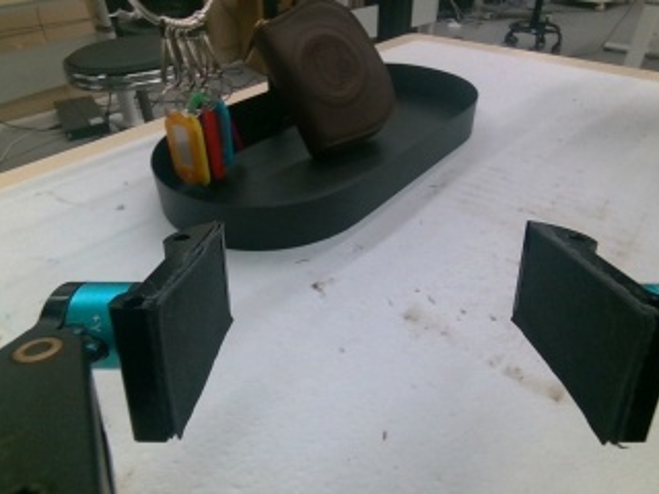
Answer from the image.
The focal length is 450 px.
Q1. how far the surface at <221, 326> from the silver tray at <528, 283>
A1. Not in this picture

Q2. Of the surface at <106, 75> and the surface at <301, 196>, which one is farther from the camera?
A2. The surface at <106, 75>

